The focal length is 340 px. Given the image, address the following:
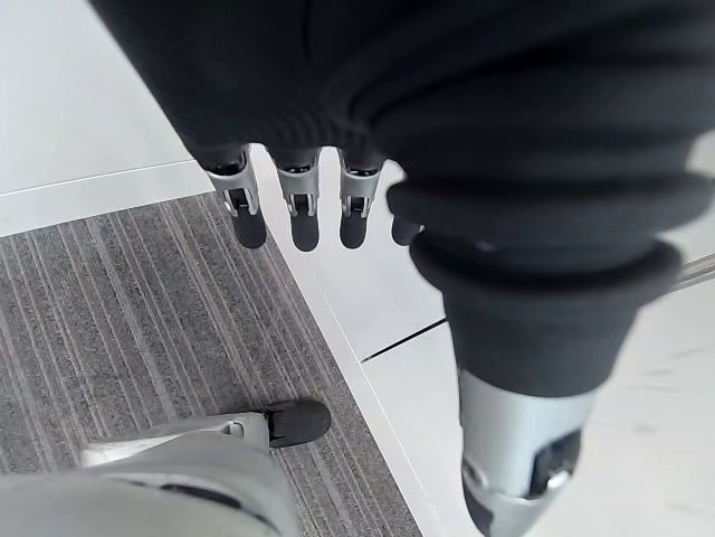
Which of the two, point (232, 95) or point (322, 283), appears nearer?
point (232, 95)

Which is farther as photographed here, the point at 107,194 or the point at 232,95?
the point at 107,194

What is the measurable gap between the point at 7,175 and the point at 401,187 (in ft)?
2.001

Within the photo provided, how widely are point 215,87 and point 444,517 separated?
26.25 inches

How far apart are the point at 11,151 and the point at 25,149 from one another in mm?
14

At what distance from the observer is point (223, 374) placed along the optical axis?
563 mm

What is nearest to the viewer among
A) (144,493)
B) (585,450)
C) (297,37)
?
(297,37)

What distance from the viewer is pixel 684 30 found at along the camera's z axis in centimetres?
3.7

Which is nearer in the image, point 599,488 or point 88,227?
point 599,488

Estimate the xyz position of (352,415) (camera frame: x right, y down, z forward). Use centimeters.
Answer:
(-2.5, 24.7, 60.0)

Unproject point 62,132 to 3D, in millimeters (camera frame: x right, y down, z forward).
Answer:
(-381, -179, 420)

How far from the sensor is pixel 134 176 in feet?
1.791

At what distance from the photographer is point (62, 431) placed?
46.7 centimetres

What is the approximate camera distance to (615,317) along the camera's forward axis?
0.198 feet

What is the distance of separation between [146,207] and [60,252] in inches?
5.62

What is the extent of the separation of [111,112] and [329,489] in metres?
0.620

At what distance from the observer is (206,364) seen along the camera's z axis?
1.830 ft

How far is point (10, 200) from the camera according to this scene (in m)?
0.469

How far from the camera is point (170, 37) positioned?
5.3cm

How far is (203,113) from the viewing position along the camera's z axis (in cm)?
7.5

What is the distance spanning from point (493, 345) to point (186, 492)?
18.8 cm

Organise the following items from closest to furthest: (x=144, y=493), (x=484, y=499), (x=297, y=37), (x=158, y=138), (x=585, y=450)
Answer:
(x=297, y=37)
(x=484, y=499)
(x=144, y=493)
(x=585, y=450)
(x=158, y=138)

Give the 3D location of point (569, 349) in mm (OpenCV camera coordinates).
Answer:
(39, 14, 65)
